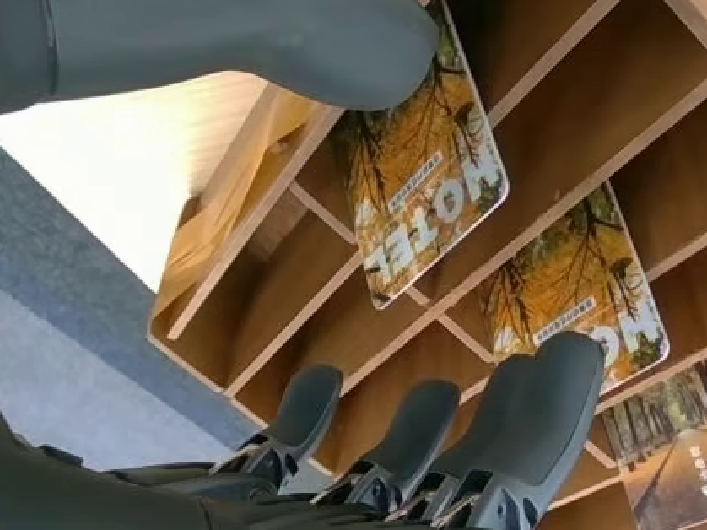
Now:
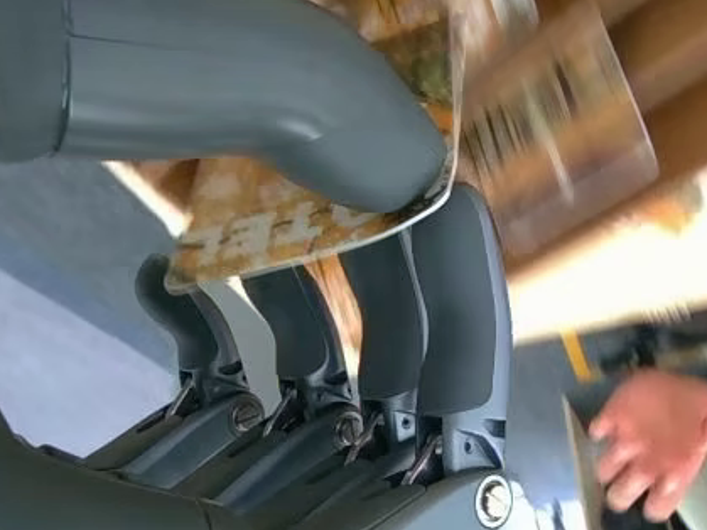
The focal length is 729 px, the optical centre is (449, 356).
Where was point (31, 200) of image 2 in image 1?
[125, 289]
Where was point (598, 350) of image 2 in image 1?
hidden
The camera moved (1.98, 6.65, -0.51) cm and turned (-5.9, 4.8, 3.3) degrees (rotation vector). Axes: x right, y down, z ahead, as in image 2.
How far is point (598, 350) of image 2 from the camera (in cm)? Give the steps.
In image 1: hidden, so can't triangulate
Estimated depth ≈ 216.1 cm
